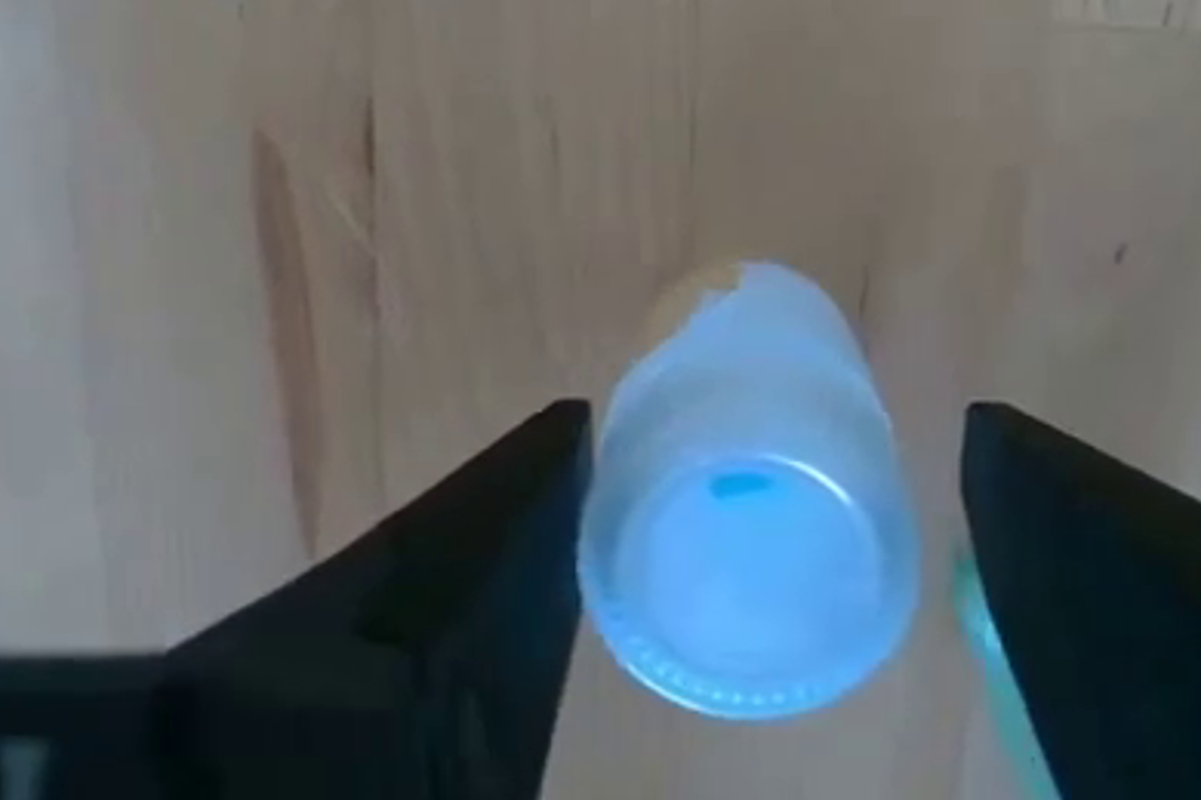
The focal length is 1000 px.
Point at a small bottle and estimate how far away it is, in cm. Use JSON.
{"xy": [746, 524], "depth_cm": 8.9}
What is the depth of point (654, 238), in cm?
14.7
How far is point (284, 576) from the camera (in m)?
0.163
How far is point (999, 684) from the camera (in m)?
0.155
